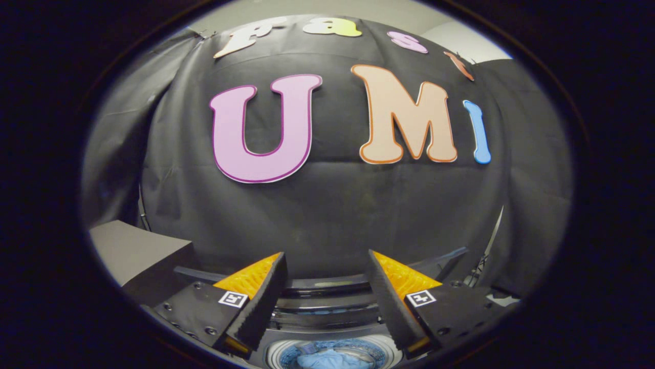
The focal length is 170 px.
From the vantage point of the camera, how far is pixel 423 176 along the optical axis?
39.1 centimetres

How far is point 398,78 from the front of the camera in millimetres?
343

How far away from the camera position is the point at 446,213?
416 mm

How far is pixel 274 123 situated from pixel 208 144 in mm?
204

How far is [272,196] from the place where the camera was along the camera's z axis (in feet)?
1.242

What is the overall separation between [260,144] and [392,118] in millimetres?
323

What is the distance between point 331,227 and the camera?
397mm

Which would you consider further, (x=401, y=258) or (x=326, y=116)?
(x=401, y=258)

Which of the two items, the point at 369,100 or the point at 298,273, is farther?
the point at 298,273

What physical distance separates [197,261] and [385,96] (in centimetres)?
81.1

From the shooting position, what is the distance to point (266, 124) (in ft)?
1.148

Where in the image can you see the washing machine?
(279, 353)

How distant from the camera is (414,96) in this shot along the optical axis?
1.153 ft

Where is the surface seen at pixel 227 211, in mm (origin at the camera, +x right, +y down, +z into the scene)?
(-272, 60, 378)

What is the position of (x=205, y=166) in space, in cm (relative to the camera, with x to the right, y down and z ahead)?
(-34.2, -7.7, 35.9)

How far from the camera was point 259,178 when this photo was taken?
36.9 cm

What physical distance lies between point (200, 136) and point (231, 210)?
264 mm

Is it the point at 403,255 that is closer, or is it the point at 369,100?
the point at 369,100
